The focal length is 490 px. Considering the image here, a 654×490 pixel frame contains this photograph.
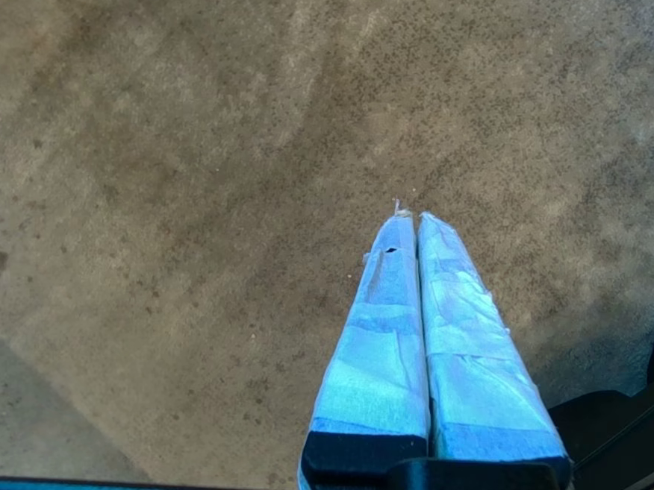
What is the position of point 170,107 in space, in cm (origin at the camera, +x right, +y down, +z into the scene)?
(-15.9, -14.0, 51.1)

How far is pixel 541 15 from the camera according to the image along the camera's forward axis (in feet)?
1.503

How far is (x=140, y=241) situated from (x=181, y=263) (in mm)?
49

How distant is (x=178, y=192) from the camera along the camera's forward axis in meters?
0.525

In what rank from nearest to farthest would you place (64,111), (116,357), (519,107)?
(519,107), (64,111), (116,357)

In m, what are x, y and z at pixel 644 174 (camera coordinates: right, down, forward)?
(0.330, -0.073, 0.474)

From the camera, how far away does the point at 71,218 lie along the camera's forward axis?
0.542 meters

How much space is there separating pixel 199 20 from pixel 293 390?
0.405 m

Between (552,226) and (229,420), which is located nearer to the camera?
(552,226)

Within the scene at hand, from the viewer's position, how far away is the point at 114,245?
0.543m

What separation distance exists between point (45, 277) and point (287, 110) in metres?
0.326

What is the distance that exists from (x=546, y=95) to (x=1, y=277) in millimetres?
618

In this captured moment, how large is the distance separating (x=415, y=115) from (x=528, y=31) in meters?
0.137

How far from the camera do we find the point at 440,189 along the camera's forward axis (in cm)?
49.8

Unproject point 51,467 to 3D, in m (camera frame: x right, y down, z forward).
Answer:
(-0.331, 0.271, 0.604)

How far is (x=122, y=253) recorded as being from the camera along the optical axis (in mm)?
544

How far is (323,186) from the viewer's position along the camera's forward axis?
1.671 ft

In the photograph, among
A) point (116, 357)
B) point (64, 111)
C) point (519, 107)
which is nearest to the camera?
point (519, 107)

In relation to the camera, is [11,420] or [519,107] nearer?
[519,107]

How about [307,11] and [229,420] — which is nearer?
[307,11]

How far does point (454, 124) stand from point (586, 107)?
0.442 ft

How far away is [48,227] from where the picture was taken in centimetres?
54.7

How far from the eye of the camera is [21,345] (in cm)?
57.7
